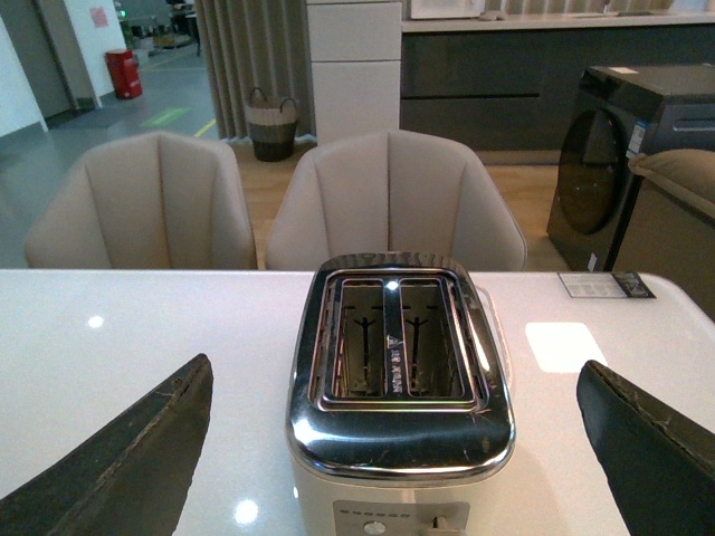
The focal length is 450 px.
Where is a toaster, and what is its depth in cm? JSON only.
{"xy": [400, 418], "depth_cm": 28.6}
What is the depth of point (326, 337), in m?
0.35
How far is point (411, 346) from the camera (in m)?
0.46
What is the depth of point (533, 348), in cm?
61.8
